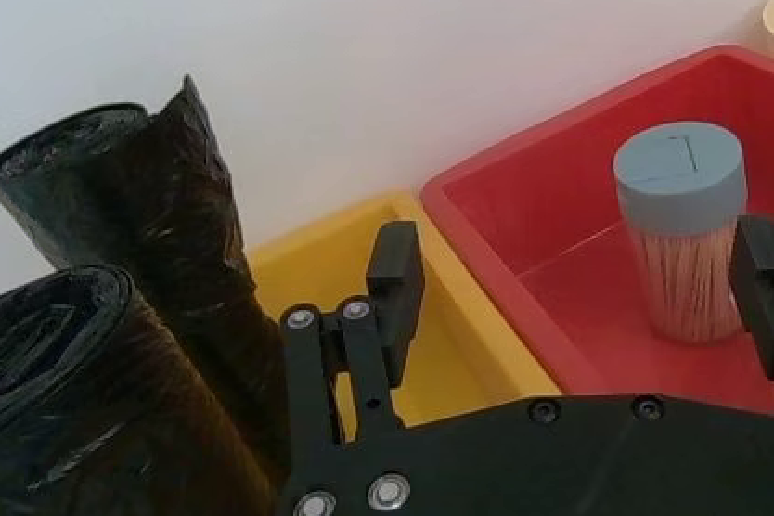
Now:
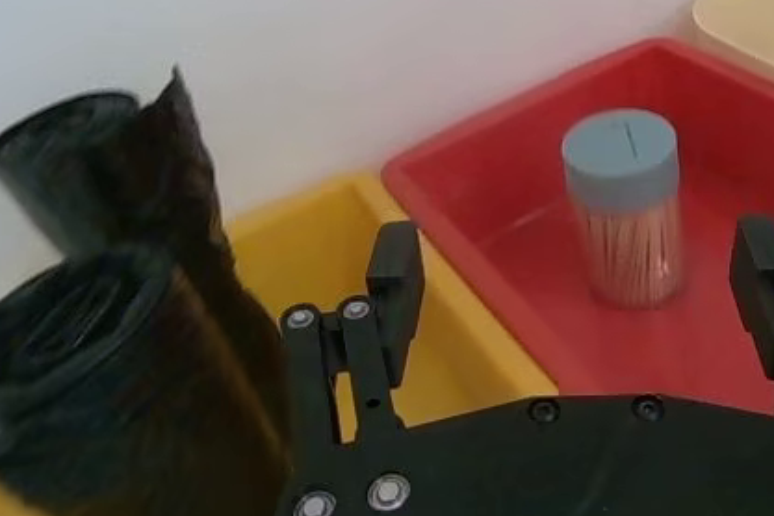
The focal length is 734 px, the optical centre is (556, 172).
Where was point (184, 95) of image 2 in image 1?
[196, 106]
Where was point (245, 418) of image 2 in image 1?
[226, 469]
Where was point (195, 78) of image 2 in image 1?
[223, 93]
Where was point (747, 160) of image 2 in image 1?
out of view
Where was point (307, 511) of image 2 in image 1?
on the gripper
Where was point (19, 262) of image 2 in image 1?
hidden
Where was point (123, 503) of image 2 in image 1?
out of view
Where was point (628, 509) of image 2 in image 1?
on the gripper
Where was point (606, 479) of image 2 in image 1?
on the gripper
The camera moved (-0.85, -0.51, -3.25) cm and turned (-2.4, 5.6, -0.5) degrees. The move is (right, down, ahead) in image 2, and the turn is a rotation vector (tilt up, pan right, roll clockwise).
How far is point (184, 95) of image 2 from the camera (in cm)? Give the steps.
In image 1: (196, 106)
Lens distortion: small
With the camera's turn undone = (196, 106) rotated by (2.4, -5.6, 0.5) degrees = (101, 67)
Parallax in x = 101 − 184 = -83 px
Pixels from centre = 101 − 556 = -455 px
Depth = (focal length × move right − pixels from centre × move ahead) ÷ parallax = (734 × (-0.85) − (-455) × (-3.25)) ÷ (-83) = (-623.9 − 1478.75) ÷ (-83) = -2102.65 ÷ (-83) = 25.3 cm
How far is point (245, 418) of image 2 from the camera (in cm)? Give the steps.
In image 1: (226, 469)
Lens distortion: small
With the camera's turn undone = (226, 469) rotated by (2.4, -5.6, 0.5) degrees = (139, 444)
Parallax in x = 139 − 245 = -106 px
Pixels from centre = 139 − 556 = -417 px
Depth = (focal length × move right − pixels from centre × move ahead) ÷ parallax = (734 × (-0.85) − (-417) × (-3.25)) ÷ (-106) = (-623.9 − 1355.25) ÷ (-106) = -1979.15 ÷ (-106) = 18.7 cm
